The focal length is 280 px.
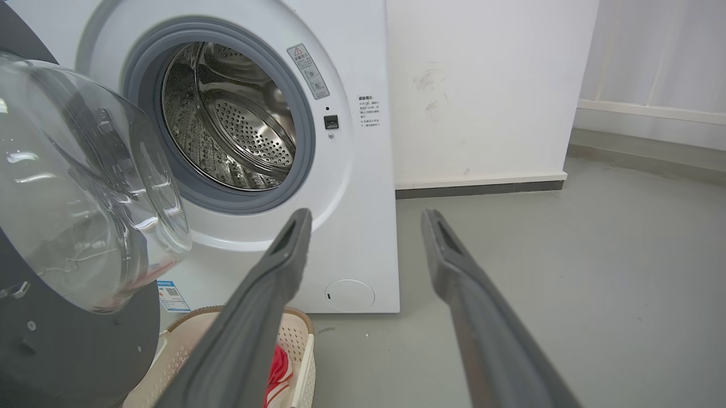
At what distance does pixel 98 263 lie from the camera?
289mm

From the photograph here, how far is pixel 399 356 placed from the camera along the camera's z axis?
0.61m

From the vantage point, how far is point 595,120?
1.35 meters

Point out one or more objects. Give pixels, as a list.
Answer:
- door [74, 187]

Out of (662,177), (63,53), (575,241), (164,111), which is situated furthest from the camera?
(662,177)

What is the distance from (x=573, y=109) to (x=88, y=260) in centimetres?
128.9

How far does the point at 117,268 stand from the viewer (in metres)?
0.30

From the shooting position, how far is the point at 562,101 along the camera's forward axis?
3.134ft

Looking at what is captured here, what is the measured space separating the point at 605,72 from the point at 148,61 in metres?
1.67

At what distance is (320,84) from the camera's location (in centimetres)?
44.0

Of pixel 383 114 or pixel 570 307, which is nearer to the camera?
pixel 383 114

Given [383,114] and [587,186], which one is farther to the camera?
[587,186]

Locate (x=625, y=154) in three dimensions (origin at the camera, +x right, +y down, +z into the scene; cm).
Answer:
(117.0, -21.0, 119.6)

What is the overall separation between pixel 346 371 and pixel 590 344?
52.4 cm

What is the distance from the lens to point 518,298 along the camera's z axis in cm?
70.4

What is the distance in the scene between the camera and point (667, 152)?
3.765 ft

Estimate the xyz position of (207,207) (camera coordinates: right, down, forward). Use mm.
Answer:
(-315, 12, 578)

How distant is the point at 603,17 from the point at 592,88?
0.981ft
